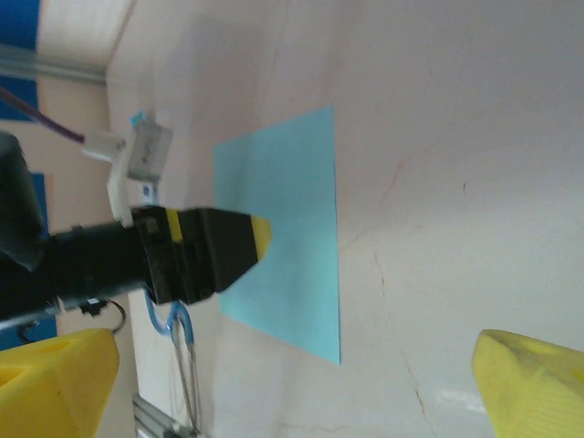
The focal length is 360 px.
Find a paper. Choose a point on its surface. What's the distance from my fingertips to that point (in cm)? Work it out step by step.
Where the fingertips would meet: at (295, 347), depth ≈ 9.4 cm
Paper: at (275, 172), depth ≈ 32.5 cm
Forward = object depth − fingertip depth = 32.5 − 9.4 = 23.1 cm
Right of the fingertips ≈ -1.5 cm
Down from the fingertips ≈ -7.5 cm
Total distance = √(forward² + right² + down²) = √(23.1² + (-1.5)² + (-7.5)²) = 24.3 cm
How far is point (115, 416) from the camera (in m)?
0.738
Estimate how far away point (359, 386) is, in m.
0.258
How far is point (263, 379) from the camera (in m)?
0.358
